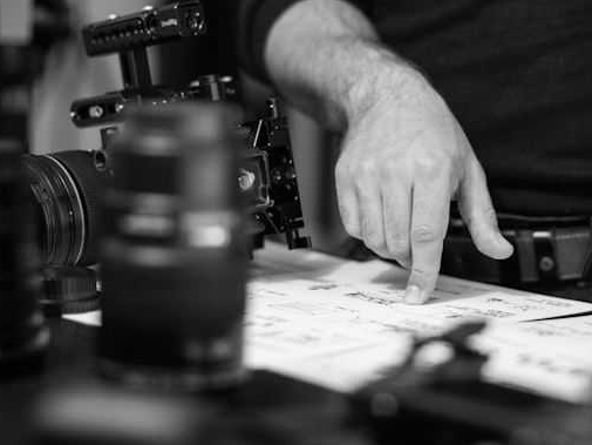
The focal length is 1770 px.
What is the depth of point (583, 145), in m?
1.563
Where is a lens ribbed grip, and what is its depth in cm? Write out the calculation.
Pixel: (89, 196)
Edges: (81, 149), (97, 261)
Span in the image = √((97 - 81)² + (261 - 149)²) = 113 px
Physical span ≈ 8.4 cm
Distance from the camera = focal length × physical span / span in the image = 1770 × 8.4 / 113 = 131.6 cm
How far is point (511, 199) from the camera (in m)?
1.574
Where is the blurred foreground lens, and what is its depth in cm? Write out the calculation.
Pixel: (176, 250)
Edges: (171, 389), (183, 102)
Span in the image = √((183 - 171)² + (389 - 102)²) = 287 px
Physical span ≈ 15.8 cm
Distance from the camera = focal length × physical span / span in the image = 1770 × 15.8 / 287 = 97.4 cm
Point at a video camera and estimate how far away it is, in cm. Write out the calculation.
Pixel: (93, 168)
Edges: (25, 161), (287, 123)
Span in the image = √((287 - 25)² + (161 - 123)²) = 265 px
Physical span ≈ 19.9 cm
Distance from the camera = focal length × physical span / span in the image = 1770 × 19.9 / 265 = 132.9 cm
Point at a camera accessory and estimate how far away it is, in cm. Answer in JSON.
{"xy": [533, 427], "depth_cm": 89.2}
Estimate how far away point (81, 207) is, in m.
1.308
